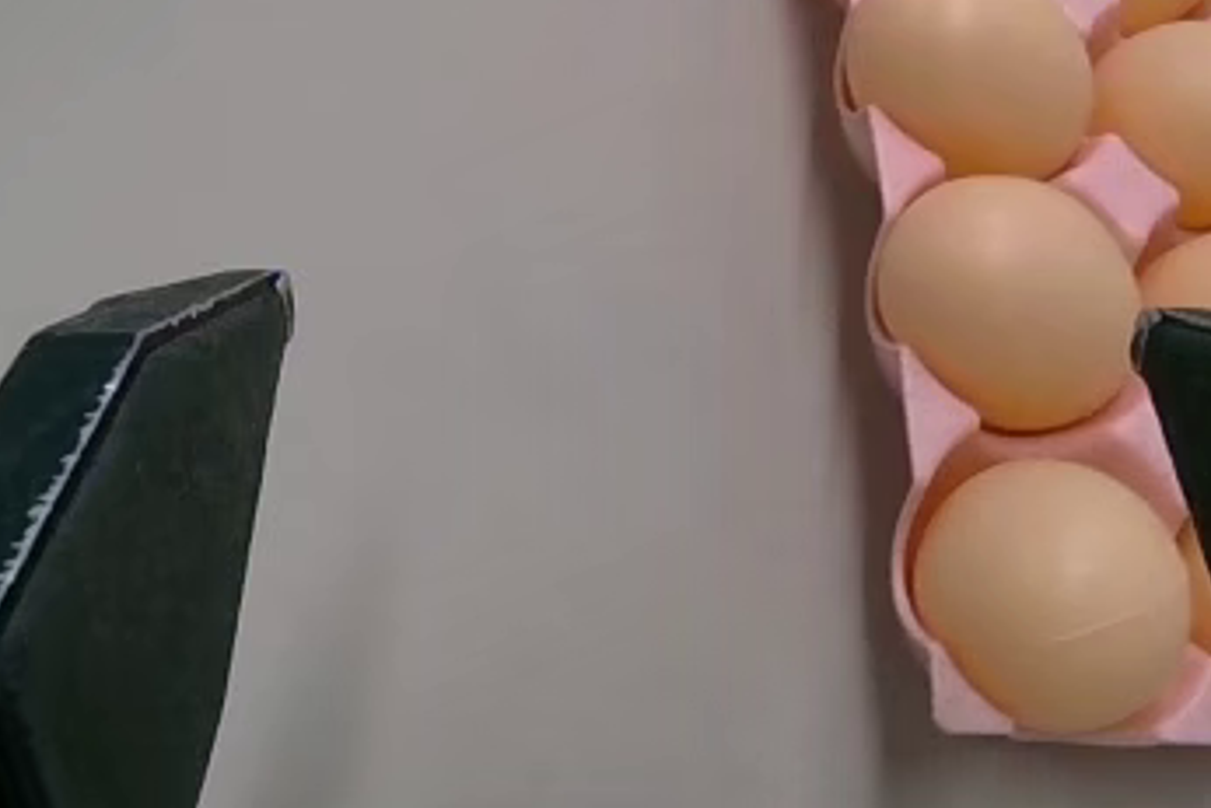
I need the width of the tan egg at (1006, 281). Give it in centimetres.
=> 4.3 cm.
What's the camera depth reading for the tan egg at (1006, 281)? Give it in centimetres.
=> 21.3 cm.
